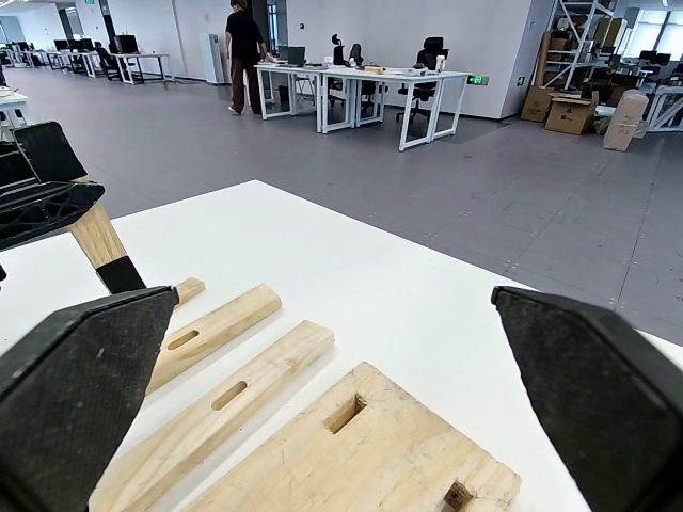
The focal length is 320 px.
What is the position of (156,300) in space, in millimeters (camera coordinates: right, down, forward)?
(-48, 6, 86)

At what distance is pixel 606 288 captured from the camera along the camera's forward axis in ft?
4.846

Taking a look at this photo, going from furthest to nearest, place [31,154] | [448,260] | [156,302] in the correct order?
1. [448,260]
2. [31,154]
3. [156,302]

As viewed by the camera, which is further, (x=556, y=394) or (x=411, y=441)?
(x=411, y=441)

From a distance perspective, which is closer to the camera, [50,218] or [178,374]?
[50,218]

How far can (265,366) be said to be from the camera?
26.5cm

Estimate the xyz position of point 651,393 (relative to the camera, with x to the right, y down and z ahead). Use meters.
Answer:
(0.049, 0.018, 0.050)

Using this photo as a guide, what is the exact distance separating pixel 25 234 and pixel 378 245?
39.4cm

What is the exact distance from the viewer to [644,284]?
1.505 m

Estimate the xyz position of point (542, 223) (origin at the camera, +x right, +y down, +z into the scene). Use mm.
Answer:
(1269, -329, 2005)

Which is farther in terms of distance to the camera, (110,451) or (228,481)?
(228,481)

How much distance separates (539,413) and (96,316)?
0.330 feet

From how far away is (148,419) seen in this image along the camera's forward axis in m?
0.242

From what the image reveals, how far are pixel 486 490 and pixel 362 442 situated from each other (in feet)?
0.246

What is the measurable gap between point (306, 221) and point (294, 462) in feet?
1.384

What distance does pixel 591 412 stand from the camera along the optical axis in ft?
0.200

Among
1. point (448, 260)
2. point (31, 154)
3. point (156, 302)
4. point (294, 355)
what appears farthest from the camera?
point (448, 260)

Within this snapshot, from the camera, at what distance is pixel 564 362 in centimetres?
6.9

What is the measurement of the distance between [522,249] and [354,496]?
6.204ft

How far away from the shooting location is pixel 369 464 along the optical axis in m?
0.195

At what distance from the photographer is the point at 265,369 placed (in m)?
0.263

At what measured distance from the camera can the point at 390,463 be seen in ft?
0.637

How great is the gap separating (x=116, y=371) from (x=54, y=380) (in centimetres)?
1.6
